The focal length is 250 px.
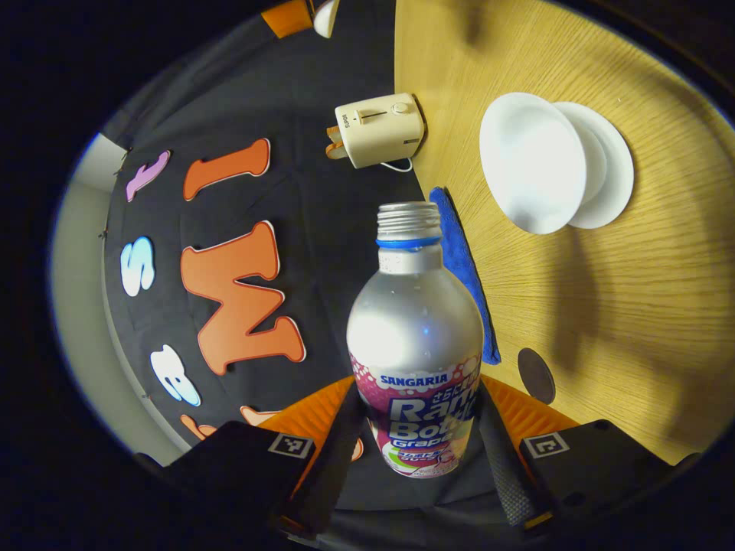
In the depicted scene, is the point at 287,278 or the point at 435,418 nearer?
the point at 435,418

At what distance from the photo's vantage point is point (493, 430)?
0.246 ft

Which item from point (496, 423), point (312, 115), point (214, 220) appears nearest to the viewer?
point (496, 423)

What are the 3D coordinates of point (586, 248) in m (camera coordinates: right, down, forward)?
(0.154, -0.024, 0.123)

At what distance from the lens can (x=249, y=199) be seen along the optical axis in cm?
60.6

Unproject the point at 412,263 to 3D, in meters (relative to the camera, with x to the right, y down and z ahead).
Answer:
(0.017, -0.005, 0.093)

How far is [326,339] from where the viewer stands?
1.710 ft

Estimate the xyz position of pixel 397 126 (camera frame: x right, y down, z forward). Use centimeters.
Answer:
(3.9, -30.2, 36.0)

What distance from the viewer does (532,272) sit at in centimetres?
20.6

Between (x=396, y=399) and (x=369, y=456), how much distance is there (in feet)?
2.08

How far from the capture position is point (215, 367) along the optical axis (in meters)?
0.52

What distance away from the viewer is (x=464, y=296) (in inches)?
3.77

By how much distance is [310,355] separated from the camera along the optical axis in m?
0.52

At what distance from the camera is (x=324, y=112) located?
19.40 inches

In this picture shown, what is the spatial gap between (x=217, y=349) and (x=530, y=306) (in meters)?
0.68

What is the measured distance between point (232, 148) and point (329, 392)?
29.00 inches

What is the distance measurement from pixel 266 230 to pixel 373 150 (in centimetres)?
32.8

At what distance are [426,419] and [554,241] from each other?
184 millimetres

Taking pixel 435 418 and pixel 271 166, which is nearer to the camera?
pixel 435 418

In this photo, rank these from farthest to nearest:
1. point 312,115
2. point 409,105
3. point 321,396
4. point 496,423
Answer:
point 312,115, point 409,105, point 321,396, point 496,423

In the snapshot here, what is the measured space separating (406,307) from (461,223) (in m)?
0.33

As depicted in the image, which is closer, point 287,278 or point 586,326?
point 586,326

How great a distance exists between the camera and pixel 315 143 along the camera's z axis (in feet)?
1.78
